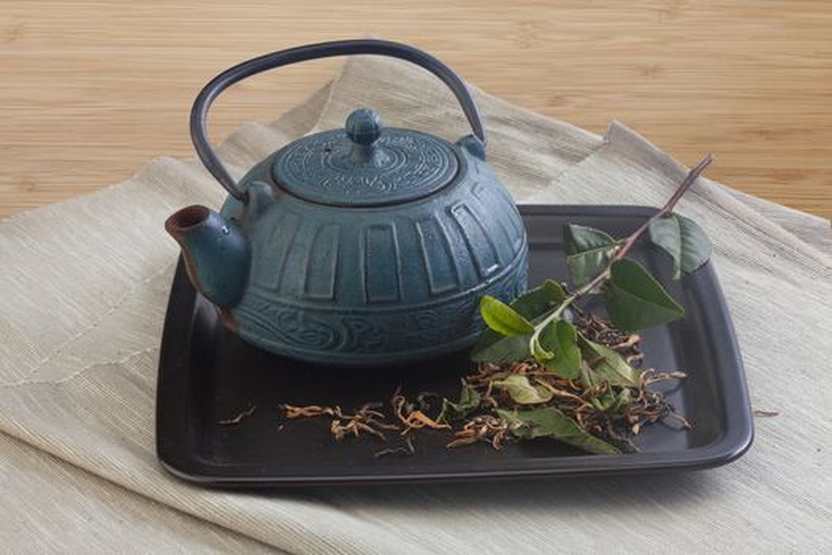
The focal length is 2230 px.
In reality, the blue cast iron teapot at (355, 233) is 166 mm wide.
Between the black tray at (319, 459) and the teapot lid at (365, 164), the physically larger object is the black tray.
